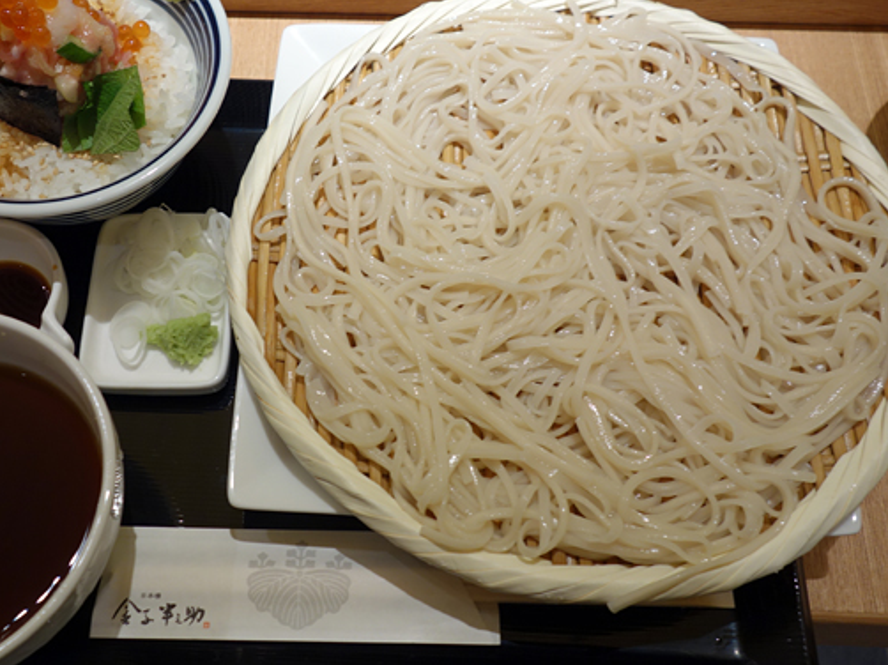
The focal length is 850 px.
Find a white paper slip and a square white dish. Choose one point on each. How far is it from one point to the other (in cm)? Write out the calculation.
White paper slip: at (282, 591), depth ≈ 34.6 cm
Square white dish: at (154, 358), depth ≈ 38.2 cm
Offset in the image plane ≈ 11.0 cm
Depth offset = 38.2 - 34.6 = 3.6 cm
Straight-line distance = sqrt(offset in the image plane^2 + depth offset^2) = sqrt(11.0^2 + 3.6^2) = 11.6 cm
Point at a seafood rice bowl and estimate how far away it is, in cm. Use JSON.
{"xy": [46, 76], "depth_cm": 37.6}
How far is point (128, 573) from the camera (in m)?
0.349
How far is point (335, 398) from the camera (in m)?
0.343
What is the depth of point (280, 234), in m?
0.364
